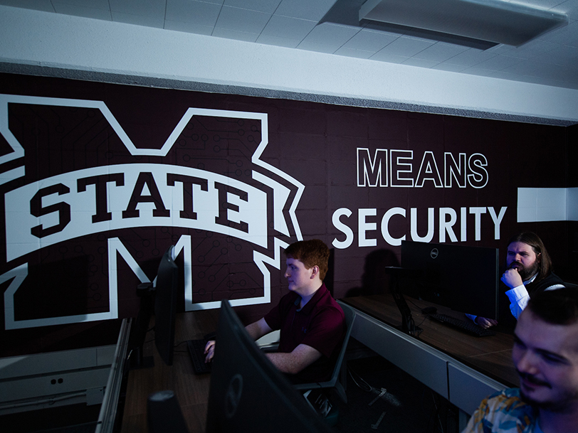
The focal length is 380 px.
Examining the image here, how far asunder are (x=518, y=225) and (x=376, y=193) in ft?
5.83

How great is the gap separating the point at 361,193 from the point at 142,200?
188 centimetres

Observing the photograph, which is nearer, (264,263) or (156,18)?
(156,18)

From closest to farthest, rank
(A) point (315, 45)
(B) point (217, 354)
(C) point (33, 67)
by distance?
(B) point (217, 354)
(C) point (33, 67)
(A) point (315, 45)

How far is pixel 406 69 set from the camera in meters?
3.48

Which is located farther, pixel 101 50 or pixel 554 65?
pixel 554 65

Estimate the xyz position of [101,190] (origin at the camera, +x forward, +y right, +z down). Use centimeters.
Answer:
(286, -136, -19)

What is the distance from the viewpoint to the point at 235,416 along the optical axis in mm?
602

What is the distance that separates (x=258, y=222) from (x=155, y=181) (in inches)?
33.9

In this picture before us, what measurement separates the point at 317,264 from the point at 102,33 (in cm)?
217

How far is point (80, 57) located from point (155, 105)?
0.56 meters

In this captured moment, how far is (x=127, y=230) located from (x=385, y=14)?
2.33 meters

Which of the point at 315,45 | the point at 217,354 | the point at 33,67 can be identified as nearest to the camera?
the point at 217,354

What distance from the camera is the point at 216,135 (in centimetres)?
311

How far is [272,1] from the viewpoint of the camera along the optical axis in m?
2.40

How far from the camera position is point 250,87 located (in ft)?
10.00

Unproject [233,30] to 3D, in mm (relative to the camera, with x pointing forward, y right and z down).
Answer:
(2814, -396, -1352)

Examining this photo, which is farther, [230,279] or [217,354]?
[230,279]

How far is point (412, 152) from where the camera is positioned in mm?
3713

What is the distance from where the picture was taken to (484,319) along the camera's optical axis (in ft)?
7.90

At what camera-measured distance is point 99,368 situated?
9.43 ft

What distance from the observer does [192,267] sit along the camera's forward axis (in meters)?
3.08

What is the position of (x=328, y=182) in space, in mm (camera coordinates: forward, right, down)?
(3458, 360, -308)
